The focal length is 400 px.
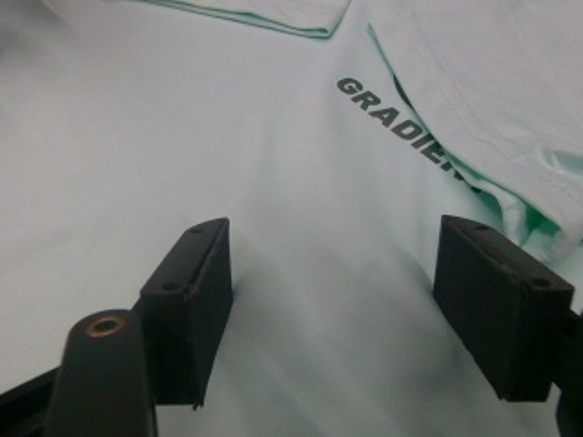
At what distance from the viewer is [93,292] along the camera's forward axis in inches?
4.30

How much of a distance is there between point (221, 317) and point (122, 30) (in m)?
0.15

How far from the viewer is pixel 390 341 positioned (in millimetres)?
99

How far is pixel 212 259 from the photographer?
0.248ft

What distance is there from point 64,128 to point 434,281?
0.14 metres

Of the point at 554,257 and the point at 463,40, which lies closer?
the point at 554,257

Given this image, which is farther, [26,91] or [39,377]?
[26,91]

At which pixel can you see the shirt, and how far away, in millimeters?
(334,261), 111 millimeters

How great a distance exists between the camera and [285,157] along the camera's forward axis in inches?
5.17

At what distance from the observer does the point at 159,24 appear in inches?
6.84

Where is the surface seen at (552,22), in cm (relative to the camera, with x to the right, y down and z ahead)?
(10.9, -8.2, 16.3)

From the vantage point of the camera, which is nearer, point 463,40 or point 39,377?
point 39,377

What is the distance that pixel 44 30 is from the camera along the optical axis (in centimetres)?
17.5

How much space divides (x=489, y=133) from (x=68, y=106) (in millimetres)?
152

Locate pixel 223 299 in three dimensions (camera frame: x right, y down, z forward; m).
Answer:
(-0.014, 0.017, 0.084)

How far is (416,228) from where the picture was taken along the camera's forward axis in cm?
11.5

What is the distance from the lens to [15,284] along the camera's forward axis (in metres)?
0.11

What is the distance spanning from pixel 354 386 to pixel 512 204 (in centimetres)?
6.3
